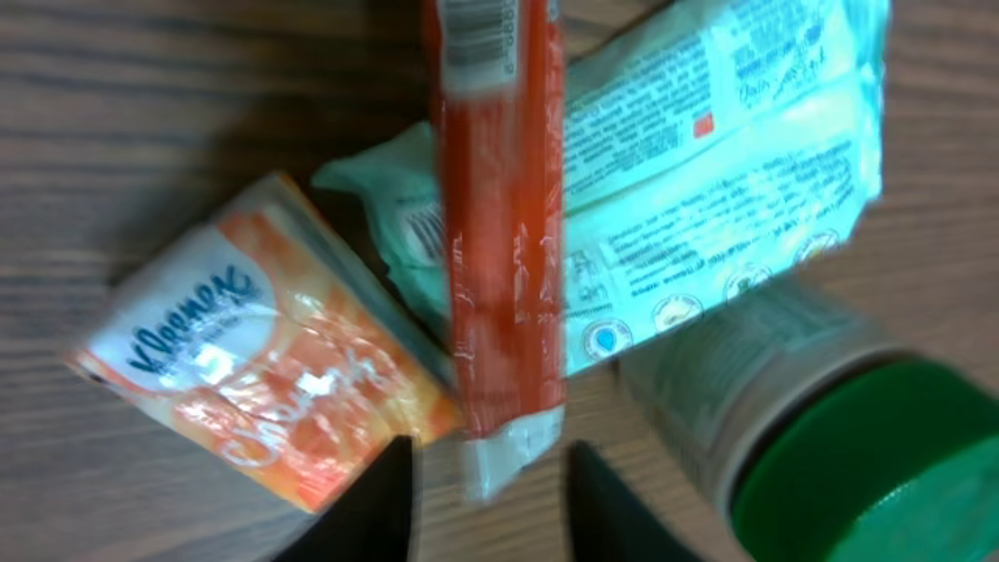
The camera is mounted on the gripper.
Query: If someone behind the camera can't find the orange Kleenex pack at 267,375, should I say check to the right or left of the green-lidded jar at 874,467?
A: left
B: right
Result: A
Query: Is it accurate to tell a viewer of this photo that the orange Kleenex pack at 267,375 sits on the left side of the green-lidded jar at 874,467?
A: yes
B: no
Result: A
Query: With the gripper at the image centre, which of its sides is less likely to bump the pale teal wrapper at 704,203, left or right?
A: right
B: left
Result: B
